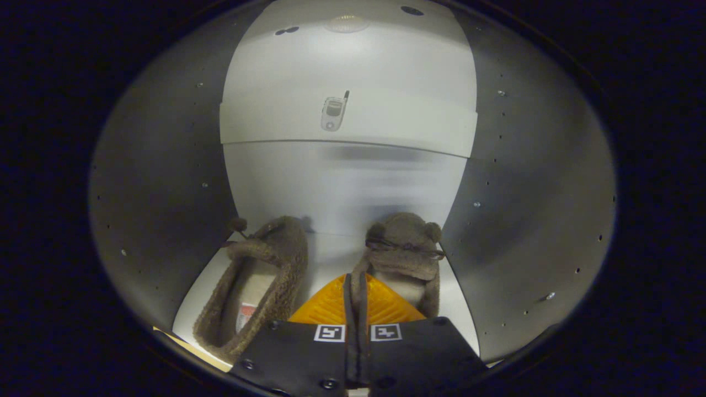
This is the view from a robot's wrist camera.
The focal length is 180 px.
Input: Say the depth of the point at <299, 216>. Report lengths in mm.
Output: 264 mm.
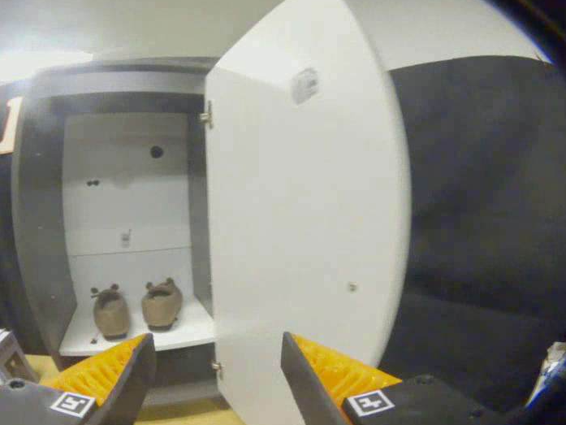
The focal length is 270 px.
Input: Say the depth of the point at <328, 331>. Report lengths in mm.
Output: 236 mm.
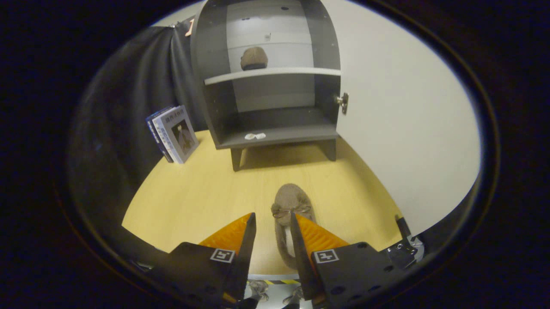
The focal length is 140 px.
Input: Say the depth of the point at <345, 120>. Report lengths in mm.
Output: 309 mm.
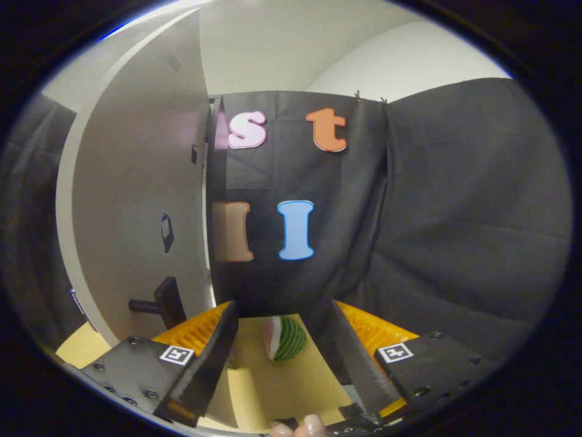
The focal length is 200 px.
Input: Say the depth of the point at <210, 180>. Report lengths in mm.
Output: 384 mm.
